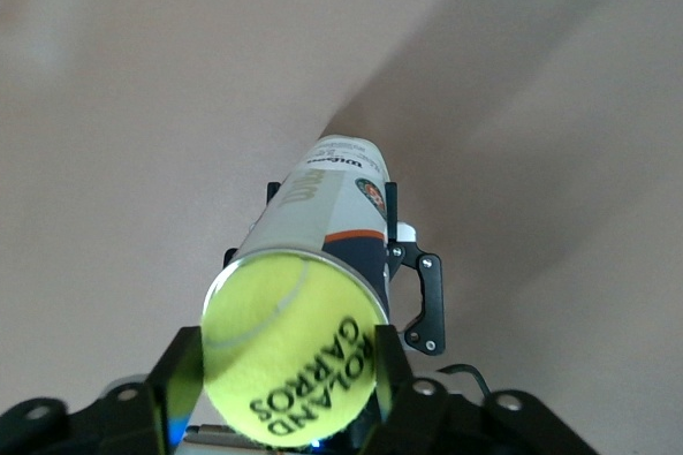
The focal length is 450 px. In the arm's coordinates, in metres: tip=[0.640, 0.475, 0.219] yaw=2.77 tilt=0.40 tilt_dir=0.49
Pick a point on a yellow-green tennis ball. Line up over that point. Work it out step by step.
Yellow-green tennis ball: pixel (289, 324)
Going straight down, the gripper lands at: (287, 343)
Error right in the image ≈ 0.006 m
Error up in the image ≈ 0.021 m
Image right, in the arm's axes = (cos(yaw), sin(yaw)) = (cos(2.77), sin(2.77)) = (-0.932, 0.363)
Image up, in the arm's axes = (-sin(yaw), cos(yaw)) = (-0.363, -0.932)
Move = error right × image right + error up × image up = 0.006 × (-0.932, 0.363) + 0.021 × (-0.363, -0.932) = (-0.013, -0.017) m
New position = tip + move = (0.640, 0.475) + (-0.013, -0.017) = (0.627, 0.458) m
Length of the move = √((-0.013)² + (-0.017)²) = 0.021 m
Lined up before the move (within 0.02 m)? 0.021 ≥ 0.02, so no
